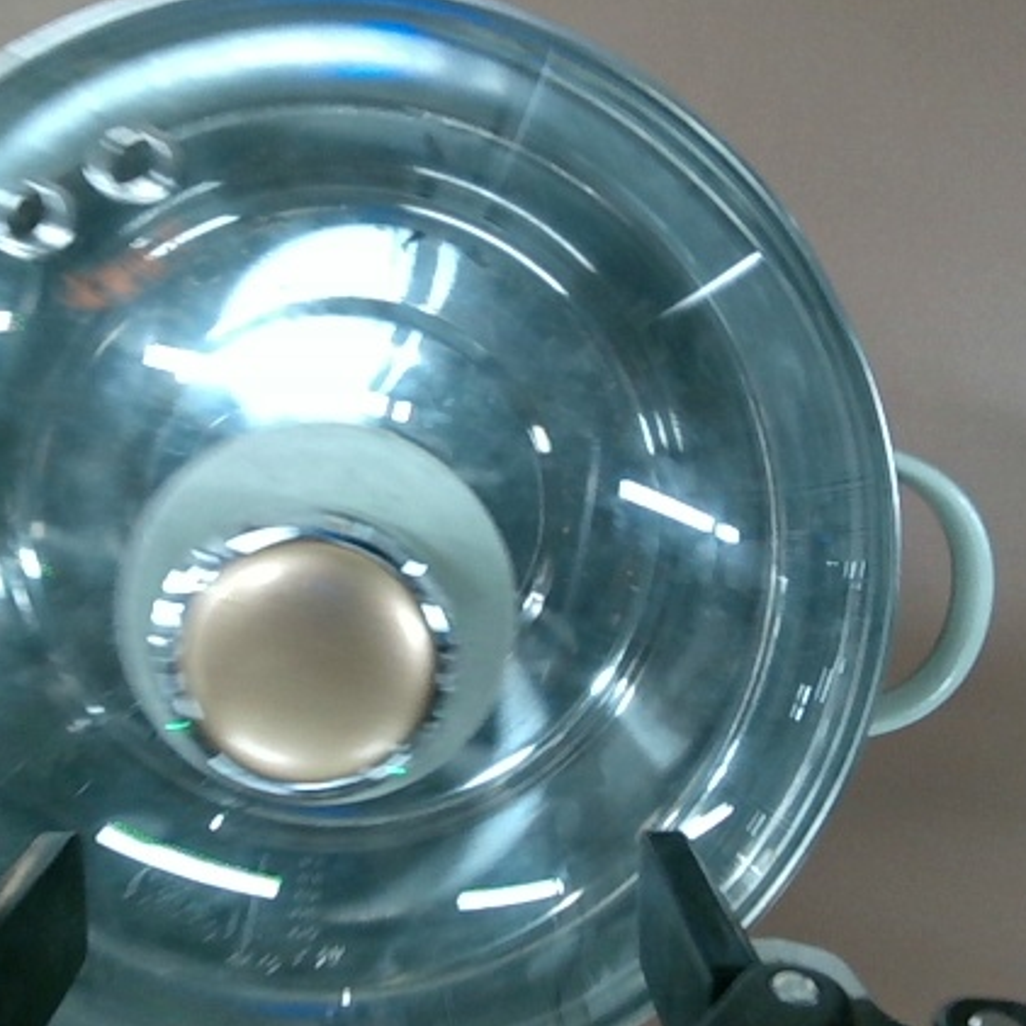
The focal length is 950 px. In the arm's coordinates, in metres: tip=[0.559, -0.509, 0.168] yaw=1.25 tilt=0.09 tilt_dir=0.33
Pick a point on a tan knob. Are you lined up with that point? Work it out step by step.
Tan knob: at (312, 662)
Where the gripper would land: (366, 595)
Offset right in the picture ≈ -0.006 m
Offset up in the picture ≈ 0.040 m (measured parallel to the ground, though from here the point appears below the landing spot)
Picture right, in the arm's axes = (cos(yaw), sin(yaw)) = (cos(1.25), sin(1.25)) = (0.315, 0.949)
Picture up, in the arm's axes = (-sin(yaw), cos(yaw)) = (-0.949, 0.315)
Move = offset right × picture right + offset up × picture up = -0.006 × (0.315, 0.949) + 0.040 × (-0.949, 0.315) = (-0.040, 0.007) m
New position = tip + move = (0.559, -0.509) + (-0.040, 0.007) = (0.519, -0.502) m
Length of the move = √((-0.040)² + 0.007²) = 0.041 m
Lined up (within 0.02 m)? 0.041 ≥ 0.02, so no
